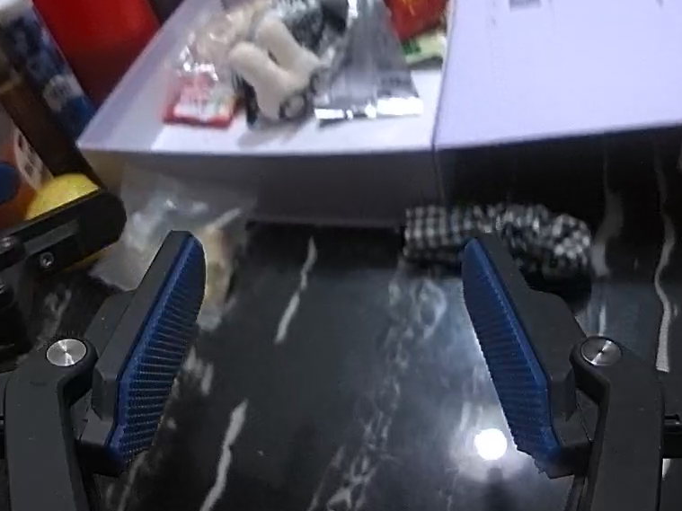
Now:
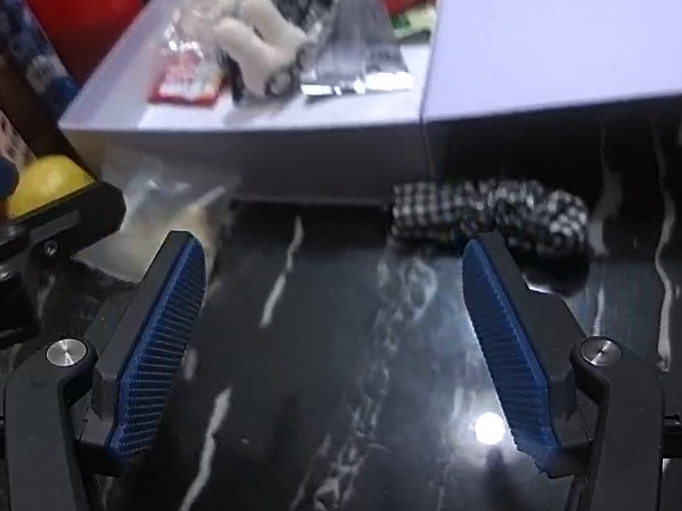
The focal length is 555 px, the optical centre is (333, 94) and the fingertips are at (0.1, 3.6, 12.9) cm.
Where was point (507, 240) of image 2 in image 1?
[514, 262]
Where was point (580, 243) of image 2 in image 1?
[583, 265]
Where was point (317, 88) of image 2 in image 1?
[330, 112]
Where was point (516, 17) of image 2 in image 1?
[524, 46]
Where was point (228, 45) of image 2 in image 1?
[243, 69]
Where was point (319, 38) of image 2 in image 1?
[332, 63]
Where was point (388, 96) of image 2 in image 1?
[399, 121]
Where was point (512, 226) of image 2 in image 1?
[519, 249]
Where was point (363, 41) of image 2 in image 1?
[375, 67]
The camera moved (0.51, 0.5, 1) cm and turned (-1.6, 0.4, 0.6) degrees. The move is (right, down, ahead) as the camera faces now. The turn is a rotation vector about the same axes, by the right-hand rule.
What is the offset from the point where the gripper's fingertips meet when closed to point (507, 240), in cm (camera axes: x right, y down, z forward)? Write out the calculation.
Match in image 1: (514, 262)
Lens distortion: too large to triangulate
Estimated depth ≈ 22.9 cm
Right of the camera ≈ 7.6 cm
Down from the camera ≈ 6.4 cm
From the fingertips = (right, down, depth) - fingertips = (7.6, 6.4, 22.9) - (0.1, 3.6, 12.9) = (7.5, 2.8, 10.0) cm
If I closed now, would that point be between the fingertips? no
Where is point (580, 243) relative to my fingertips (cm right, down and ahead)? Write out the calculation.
Match in image 1: (583, 265)
Lens distortion: too large to triangulate
Estimated depth ≈ 20.8 cm
Right of the camera ≈ 10.2 cm
Down from the camera ≈ 6.2 cm
From the fingertips = (right, down, depth) - fingertips = (10.2, 6.2, 20.8) - (0.1, 3.6, 12.9) = (10.1, 2.6, 7.9) cm
If I closed now, would that point be between the fingertips? no
